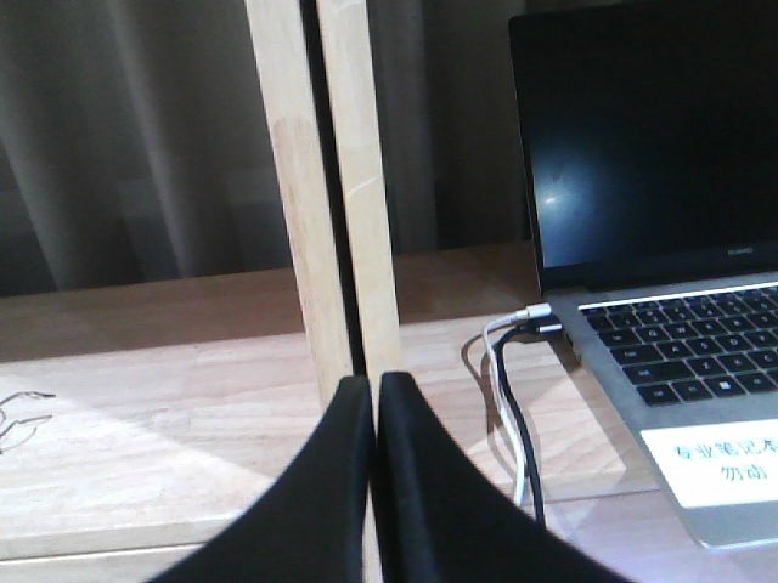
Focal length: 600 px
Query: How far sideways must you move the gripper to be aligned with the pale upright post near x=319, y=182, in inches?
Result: left 0.8 in
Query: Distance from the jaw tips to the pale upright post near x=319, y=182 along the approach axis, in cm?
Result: 13.4 cm
